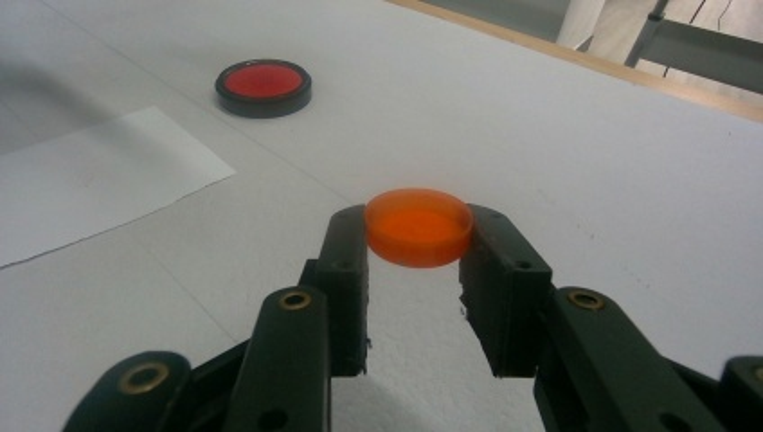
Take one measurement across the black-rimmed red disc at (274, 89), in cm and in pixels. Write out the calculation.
Real span ~ 6.5 cm
Endpoints: (216, 89), (310, 89)
Span in pixels = 310 - 216 = 94 px
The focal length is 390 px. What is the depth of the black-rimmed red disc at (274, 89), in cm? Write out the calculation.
Distance = focal length * real span / span in pixels = 390 * 6.5 / 94 = 27.0 cm
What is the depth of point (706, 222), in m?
0.224
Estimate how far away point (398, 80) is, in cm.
32.7
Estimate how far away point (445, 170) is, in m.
0.244
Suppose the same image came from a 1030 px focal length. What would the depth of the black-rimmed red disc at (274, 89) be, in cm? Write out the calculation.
Distance = focal length * real span / span in pixels = 1030 * 6.5 / 94 = 71.2 cm
